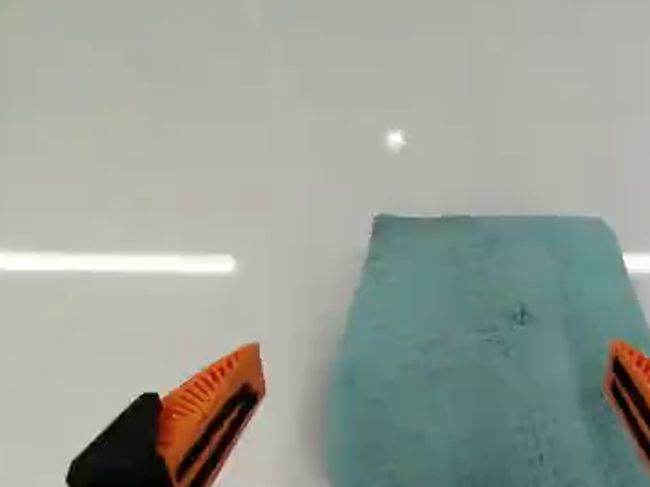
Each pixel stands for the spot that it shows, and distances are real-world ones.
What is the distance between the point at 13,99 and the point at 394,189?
1.140 feet

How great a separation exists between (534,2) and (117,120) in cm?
38.8

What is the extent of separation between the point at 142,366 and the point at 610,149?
36.1 centimetres

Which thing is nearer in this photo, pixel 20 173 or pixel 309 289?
pixel 309 289

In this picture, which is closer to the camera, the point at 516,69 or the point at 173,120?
the point at 516,69

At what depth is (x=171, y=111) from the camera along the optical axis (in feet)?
1.32

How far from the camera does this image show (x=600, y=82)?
32.9 centimetres

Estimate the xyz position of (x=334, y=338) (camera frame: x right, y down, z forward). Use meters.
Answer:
(0.007, 0.060, 0.278)

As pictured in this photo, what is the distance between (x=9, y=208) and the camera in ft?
1.26

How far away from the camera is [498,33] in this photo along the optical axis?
0.38 m

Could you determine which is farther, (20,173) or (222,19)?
(222,19)

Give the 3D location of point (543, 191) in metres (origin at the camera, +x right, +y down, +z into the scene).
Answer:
(0.160, -0.039, 0.293)

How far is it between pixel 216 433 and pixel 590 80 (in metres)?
0.37

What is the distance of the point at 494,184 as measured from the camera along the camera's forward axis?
305 mm

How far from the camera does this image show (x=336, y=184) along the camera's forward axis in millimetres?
334

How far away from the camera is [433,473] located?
0.20 meters

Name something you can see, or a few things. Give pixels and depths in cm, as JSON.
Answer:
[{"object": "white table", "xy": [84, 149], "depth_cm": 39.9}, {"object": "green towel", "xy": [503, 424], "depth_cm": 20.6}]

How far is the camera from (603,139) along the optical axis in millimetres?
303
